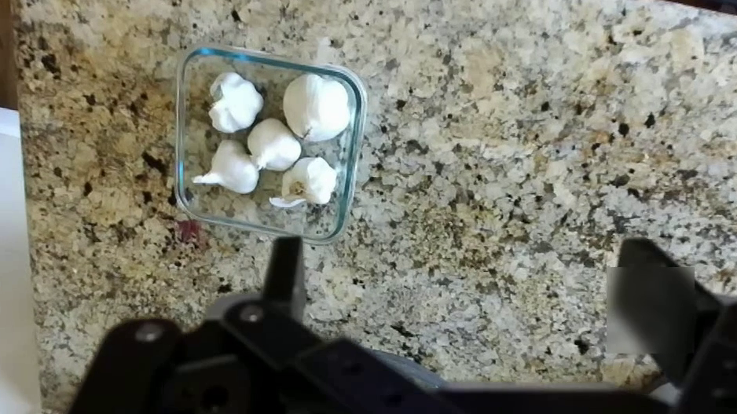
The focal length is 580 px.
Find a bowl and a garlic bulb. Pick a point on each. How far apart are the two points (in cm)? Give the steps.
Bowl: at (314, 222), depth ≈ 59.3 cm
Garlic bulb: at (237, 104), depth ≈ 51.3 cm
Offset across the image ≈ 12.3 cm
Depth offset = 59.3 − 51.3 = 8.0 cm
Total distance = √(offset across the image² + depth offset²) = √(12.3² + 8.0²) = 14.7 cm
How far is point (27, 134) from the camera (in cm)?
60.8
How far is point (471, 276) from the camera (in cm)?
59.0
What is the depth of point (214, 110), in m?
0.510
